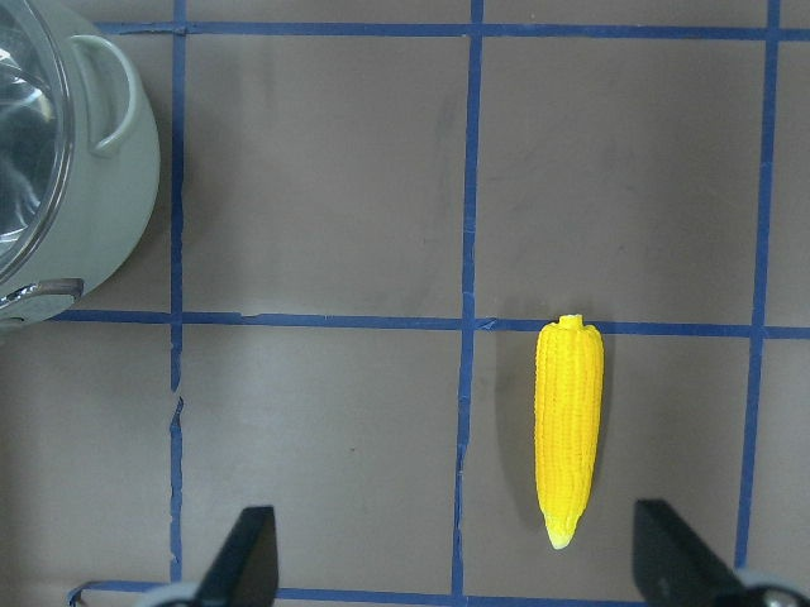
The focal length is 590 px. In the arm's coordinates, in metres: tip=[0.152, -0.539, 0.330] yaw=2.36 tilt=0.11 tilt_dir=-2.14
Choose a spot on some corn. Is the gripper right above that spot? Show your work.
Corn: pixel (568, 424)
Where the gripper would land: (435, 374)
Gap right in the picture ~ 0.100 m
Gap up in the picture ~ -0.035 m
Picture right, in the arm's axes = (cos(yaw), sin(yaw)) = (cos(2.36), sin(2.36)) = (-0.710, 0.704)
Picture up, in the arm's axes = (-sin(yaw), cos(yaw)) = (-0.704, -0.710)
Move = gap right * picture right + gap up * picture up = 0.100 * (-0.710, 0.704) + (-0.035) * (-0.704, -0.710) = (-0.046, 0.095) m
New position = tip + move = (0.152, -0.539) + (-0.046, 0.095) = (0.106, -0.444) m
Length of the move = sqrt((-0.046)**2 + 0.095**2) = 0.106 m
Lined up (within 0.02 m)? 0.106 >= 0.02, so no
